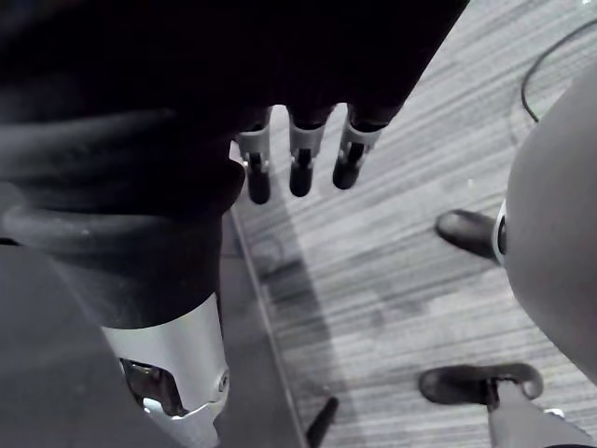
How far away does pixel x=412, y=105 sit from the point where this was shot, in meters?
0.562
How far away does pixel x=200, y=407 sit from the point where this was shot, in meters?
0.081
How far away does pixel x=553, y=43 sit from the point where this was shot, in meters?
0.473
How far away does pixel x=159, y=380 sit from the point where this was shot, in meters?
0.068
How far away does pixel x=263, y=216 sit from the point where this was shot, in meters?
0.700
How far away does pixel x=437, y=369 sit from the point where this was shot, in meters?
0.529
